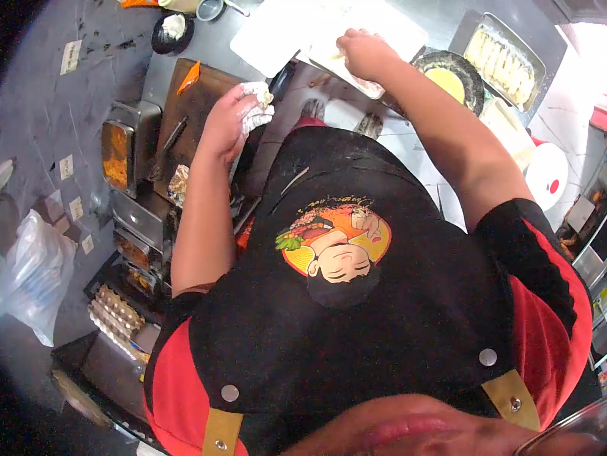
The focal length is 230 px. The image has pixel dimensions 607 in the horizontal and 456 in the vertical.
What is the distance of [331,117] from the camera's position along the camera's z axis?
124.8cm

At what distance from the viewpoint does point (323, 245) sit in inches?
9.12

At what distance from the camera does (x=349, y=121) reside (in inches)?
48.32

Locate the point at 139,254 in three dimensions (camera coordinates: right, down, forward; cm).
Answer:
(-73.0, 11.9, 83.5)

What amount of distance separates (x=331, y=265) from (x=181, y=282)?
0.956 feet

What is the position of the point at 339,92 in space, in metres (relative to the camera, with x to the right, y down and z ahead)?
(0.194, -0.802, 1.209)

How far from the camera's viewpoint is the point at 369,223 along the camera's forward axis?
0.806 feet

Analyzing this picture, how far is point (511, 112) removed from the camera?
0.378 meters

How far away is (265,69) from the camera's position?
0.499 meters

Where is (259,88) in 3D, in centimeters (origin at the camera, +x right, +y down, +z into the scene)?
(-8.0, -22.7, 33.0)

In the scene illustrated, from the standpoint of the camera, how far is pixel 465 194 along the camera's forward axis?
0.857ft

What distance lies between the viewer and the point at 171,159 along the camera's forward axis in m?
0.689

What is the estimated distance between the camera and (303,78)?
47.49 inches
